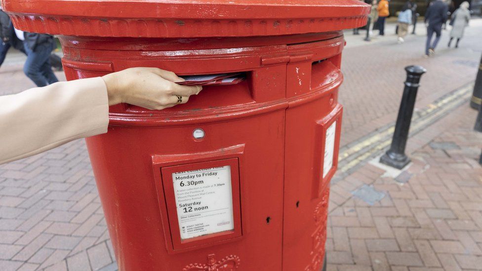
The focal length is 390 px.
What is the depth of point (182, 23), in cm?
66.7
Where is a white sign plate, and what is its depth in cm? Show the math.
Position in the image: (203, 201)
Endpoints: (201, 235), (206, 168)
Apparent size = sqrt((206 - 201)^2 + (235 - 168)^2) = 67 px
Real size: about 14.7 cm
Depth = focal length * real size / apparent size = 390 * 14.7 / 67 = 85.6 cm
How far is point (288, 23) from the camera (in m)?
0.737
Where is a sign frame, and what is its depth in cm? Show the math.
Position in the image: (163, 202)
Endpoints: (171, 253), (209, 151)
Apparent size = sqrt((209 - 171)^2 + (253 - 151)^2) = 109 px
Real size: about 22.5 cm
Depth = focal length * real size / apparent size = 390 * 22.5 / 109 = 80.5 cm
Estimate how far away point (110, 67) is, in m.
0.728
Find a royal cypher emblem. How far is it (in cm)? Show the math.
Position in the image: (216, 264)
Endpoints: (182, 268), (240, 261)
Apparent size = sqrt((240 - 182)^2 + (268 - 261)^2) = 58 px
Real size: about 13.9 cm
Depth = focal length * real size / apparent size = 390 * 13.9 / 58 = 93.5 cm
